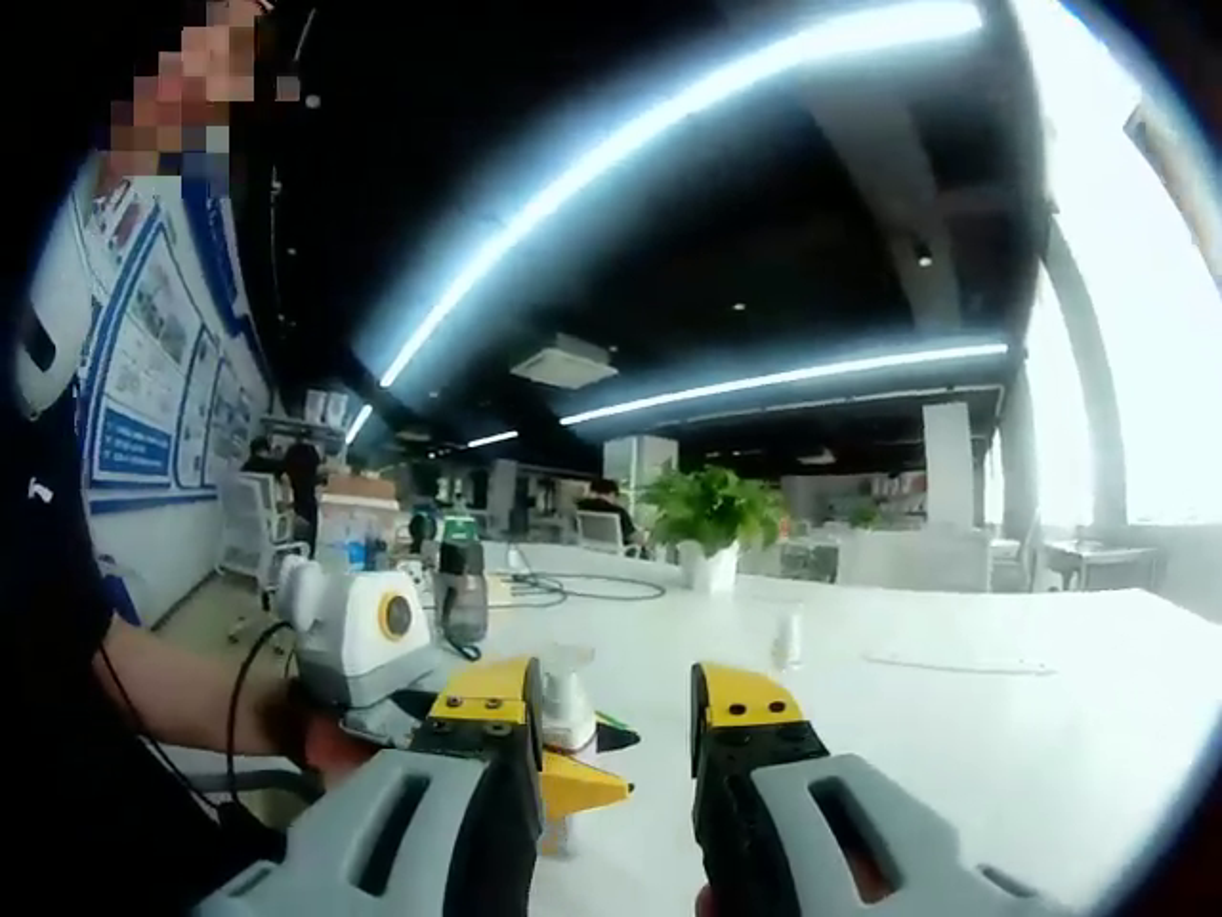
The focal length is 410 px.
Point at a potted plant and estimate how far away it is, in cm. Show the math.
Position in the image: (715, 511)
Opposite edges: (676, 546), (762, 484)
Size in the image = √((762 − 676)² + (546 − 484)²) = 106 px
Physical size ≈ 25.4 cm
Distance from the camera = focal length × physical size / size in the image = 410 × 25.4 / 106 = 98.2 cm
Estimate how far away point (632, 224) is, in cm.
235.2
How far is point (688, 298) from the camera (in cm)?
309.7
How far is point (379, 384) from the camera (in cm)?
475.1
